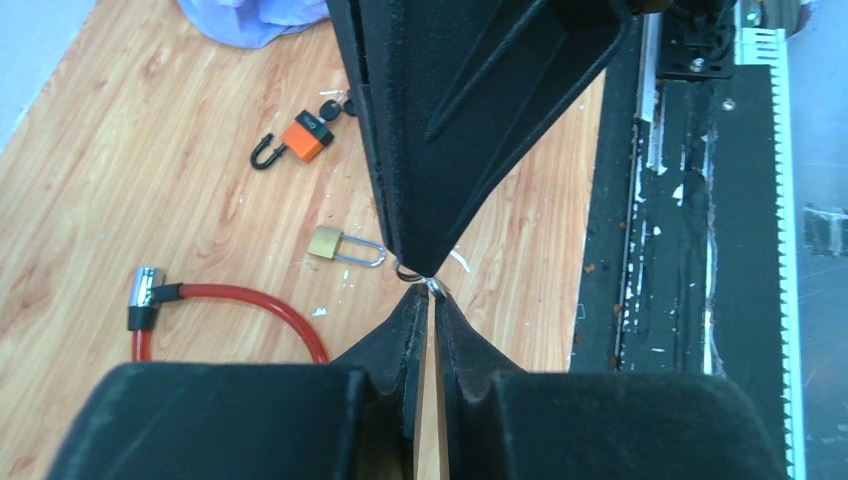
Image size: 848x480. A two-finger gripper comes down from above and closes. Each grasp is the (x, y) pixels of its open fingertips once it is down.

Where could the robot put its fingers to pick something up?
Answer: [[287, 160], [330, 121]]

